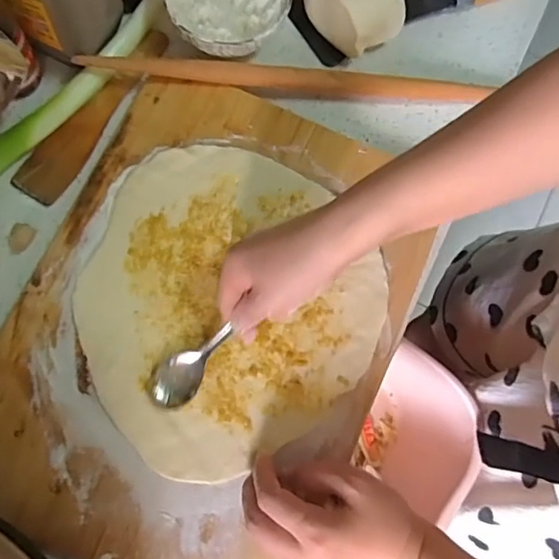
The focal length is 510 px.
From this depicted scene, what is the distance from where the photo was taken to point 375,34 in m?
0.48

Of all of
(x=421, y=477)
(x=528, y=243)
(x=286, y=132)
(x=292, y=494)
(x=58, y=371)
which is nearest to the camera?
(x=292, y=494)

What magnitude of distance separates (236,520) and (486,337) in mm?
354

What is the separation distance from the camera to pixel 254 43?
460mm

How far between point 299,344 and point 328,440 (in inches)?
3.11

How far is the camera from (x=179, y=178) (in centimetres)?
44.6

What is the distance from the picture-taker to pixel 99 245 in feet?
1.41

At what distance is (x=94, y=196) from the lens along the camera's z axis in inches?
17.30

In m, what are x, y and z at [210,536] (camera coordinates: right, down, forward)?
(-0.055, 0.198, 0.405)

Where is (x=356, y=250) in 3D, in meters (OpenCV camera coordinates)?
(0.048, -0.019, 0.323)

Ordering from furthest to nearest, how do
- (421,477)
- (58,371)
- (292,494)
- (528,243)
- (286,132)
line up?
(421,477)
(528,243)
(286,132)
(58,371)
(292,494)

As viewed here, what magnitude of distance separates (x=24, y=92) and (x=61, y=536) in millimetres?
391

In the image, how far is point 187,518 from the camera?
40.5 cm

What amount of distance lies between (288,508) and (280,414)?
0.253 ft

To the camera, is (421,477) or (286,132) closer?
(286,132)

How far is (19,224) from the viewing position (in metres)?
0.43

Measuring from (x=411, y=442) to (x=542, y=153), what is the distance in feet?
1.45

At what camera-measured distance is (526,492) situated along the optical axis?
49.4cm

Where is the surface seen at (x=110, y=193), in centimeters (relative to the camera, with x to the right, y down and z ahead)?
(-15.1, -7.7, 44.0)

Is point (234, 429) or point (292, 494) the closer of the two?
point (292, 494)

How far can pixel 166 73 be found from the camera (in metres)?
0.45

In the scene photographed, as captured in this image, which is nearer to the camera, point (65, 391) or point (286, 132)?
point (65, 391)

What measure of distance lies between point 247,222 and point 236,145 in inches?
3.00
